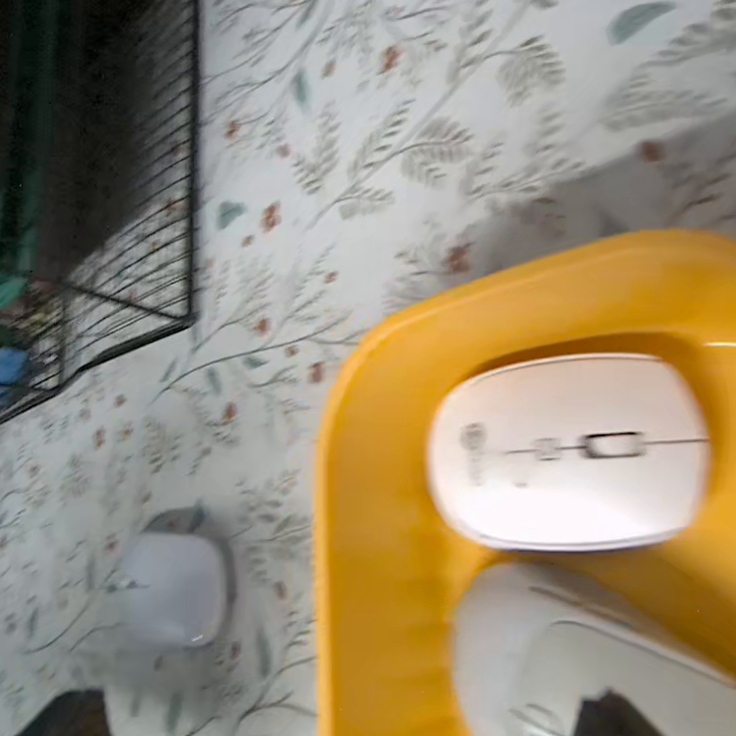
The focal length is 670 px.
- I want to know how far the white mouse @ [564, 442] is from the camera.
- 21.1 centimeters.
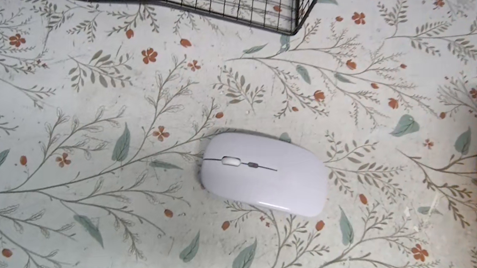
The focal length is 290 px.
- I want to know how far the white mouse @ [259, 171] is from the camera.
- 23.2 centimeters.
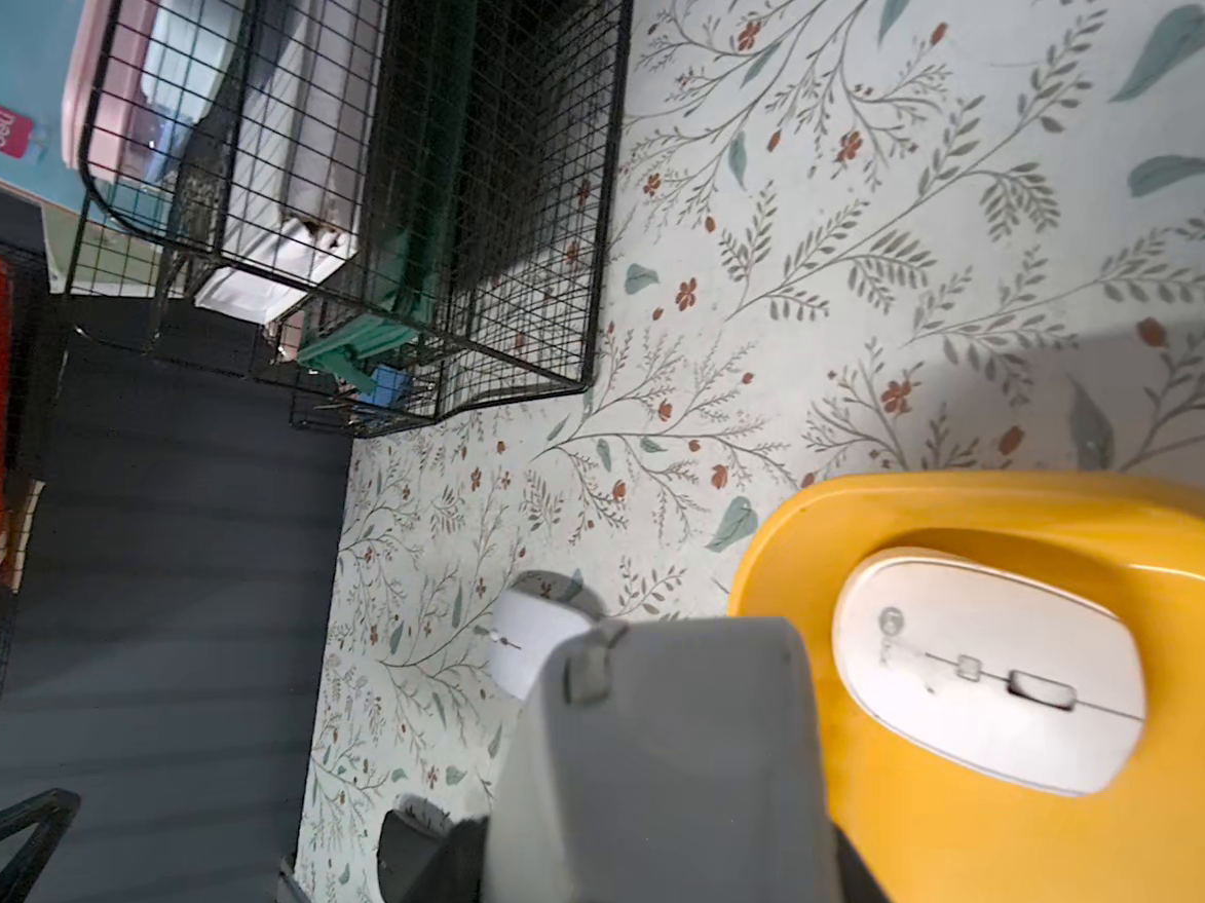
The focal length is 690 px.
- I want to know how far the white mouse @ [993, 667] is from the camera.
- 20.6 centimeters.
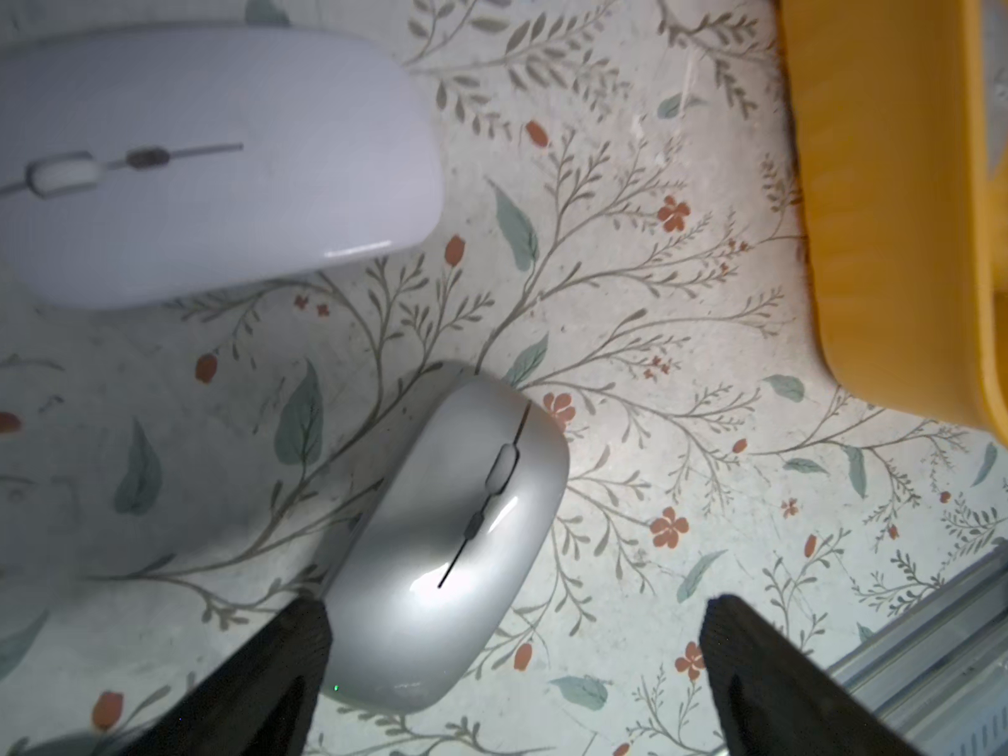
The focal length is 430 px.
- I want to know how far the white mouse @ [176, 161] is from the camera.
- 9.9 centimeters.
